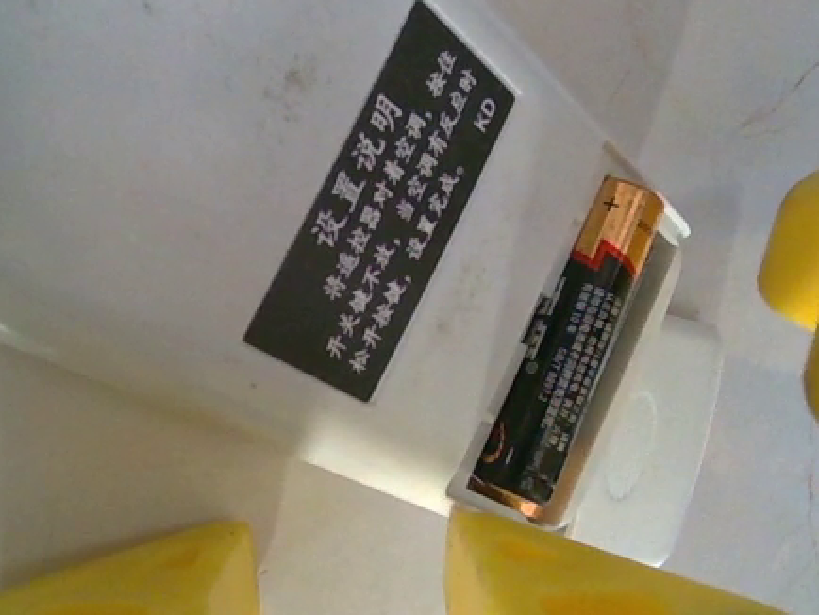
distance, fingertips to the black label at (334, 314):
3.9 centimeters.
